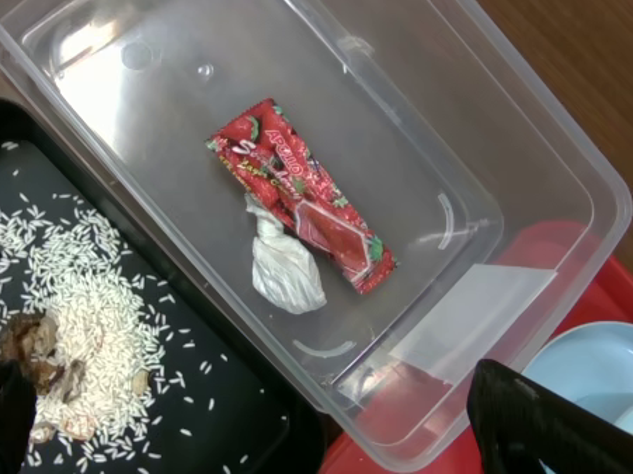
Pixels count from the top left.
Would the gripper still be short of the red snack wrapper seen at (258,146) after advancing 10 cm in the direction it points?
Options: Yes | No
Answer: Yes
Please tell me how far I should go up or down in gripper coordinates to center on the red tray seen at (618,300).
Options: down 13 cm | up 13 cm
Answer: down 13 cm
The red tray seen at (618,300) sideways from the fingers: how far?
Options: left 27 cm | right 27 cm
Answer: right 27 cm
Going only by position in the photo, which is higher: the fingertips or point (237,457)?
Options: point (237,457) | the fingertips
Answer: the fingertips
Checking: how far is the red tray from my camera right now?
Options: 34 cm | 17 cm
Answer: 34 cm
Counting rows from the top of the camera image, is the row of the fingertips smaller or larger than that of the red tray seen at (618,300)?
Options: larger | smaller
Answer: larger
